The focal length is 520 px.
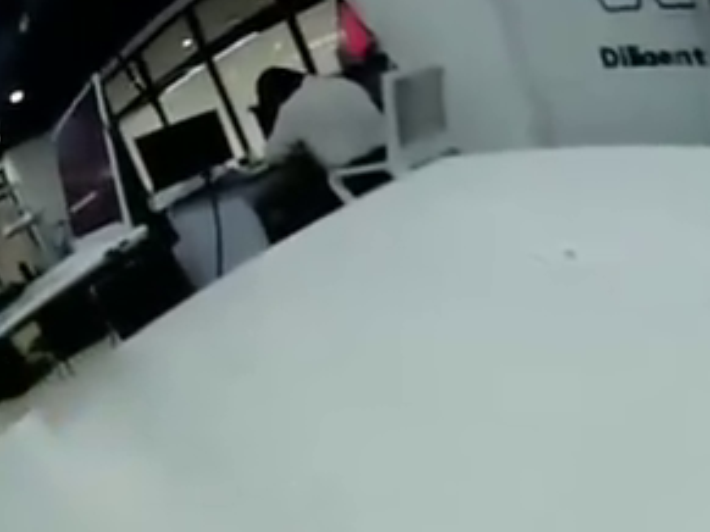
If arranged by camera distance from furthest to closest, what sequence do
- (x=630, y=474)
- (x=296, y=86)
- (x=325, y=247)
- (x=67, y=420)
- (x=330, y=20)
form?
(x=330, y=20)
(x=296, y=86)
(x=325, y=247)
(x=67, y=420)
(x=630, y=474)

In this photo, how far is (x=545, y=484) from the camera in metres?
0.214

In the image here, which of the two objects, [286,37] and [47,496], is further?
[286,37]

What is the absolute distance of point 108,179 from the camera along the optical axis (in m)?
0.669

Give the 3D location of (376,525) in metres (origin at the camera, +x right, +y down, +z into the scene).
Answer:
(0.012, 0.120, 0.218)

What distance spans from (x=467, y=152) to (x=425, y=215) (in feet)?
5.322

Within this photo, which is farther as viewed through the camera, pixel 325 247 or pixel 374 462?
pixel 325 247

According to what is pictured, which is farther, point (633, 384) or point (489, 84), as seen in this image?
point (489, 84)

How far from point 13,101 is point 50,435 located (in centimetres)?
471.0

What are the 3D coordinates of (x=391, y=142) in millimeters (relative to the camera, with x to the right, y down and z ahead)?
(136, -460, 1871)

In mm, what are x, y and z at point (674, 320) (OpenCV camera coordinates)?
(222, 23, 310)

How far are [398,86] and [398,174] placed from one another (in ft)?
1.101

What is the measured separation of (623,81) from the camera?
99.3 cm

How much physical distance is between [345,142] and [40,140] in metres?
4.117

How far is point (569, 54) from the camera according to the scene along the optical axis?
2167mm

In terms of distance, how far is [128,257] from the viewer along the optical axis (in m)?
0.692

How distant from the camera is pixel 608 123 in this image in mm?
1040

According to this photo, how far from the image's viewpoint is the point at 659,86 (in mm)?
937

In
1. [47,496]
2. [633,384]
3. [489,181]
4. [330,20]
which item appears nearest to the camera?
[633,384]

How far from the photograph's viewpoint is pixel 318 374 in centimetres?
37.8

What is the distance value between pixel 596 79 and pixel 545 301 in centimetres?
89.1

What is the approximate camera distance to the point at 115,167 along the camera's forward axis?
2.083ft

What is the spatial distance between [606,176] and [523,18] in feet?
6.021
